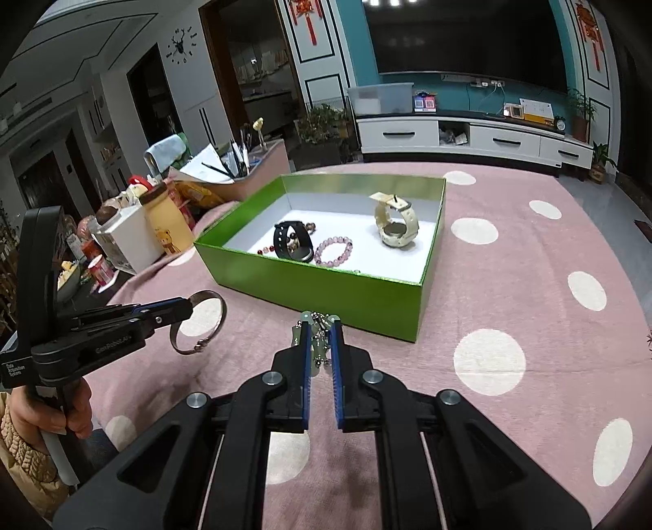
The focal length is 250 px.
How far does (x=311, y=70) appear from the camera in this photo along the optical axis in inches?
66.02

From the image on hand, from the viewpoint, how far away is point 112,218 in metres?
0.368

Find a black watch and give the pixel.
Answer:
[294, 243]

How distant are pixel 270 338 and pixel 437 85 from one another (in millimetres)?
2149

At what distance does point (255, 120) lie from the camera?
280.7cm

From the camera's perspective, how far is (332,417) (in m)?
0.173

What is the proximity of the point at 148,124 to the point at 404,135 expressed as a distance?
368.4cm

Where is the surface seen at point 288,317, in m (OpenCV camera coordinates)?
(-0.037, 0.056, 0.264)

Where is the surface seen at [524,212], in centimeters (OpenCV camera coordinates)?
(34.2, -8.9, 31.6)

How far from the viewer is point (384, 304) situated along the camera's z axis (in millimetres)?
193

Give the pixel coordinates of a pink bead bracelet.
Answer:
[332,253]

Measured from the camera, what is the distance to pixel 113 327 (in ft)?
0.357

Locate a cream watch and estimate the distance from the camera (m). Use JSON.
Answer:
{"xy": [393, 222], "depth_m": 0.327}

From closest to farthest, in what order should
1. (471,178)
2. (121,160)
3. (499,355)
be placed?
(499,355) < (471,178) < (121,160)

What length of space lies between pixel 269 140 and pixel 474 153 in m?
2.648

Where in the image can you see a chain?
[316,343]

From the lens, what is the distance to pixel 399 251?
0.307 metres

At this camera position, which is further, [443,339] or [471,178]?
[471,178]

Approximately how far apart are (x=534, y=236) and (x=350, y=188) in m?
0.295

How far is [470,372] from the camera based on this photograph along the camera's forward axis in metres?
0.171

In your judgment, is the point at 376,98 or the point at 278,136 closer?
the point at 376,98
